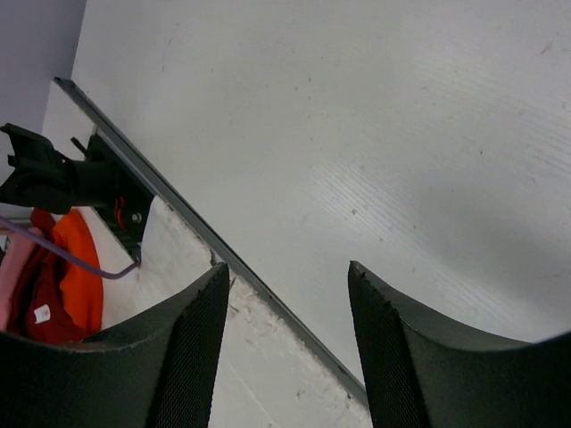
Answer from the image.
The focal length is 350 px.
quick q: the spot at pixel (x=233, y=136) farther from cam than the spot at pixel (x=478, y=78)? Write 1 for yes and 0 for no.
1

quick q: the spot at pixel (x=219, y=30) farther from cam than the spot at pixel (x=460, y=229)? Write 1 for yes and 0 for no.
1

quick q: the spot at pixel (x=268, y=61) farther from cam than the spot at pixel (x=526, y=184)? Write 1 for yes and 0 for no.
1

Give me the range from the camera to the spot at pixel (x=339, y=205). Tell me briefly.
0.293 metres, roughly.

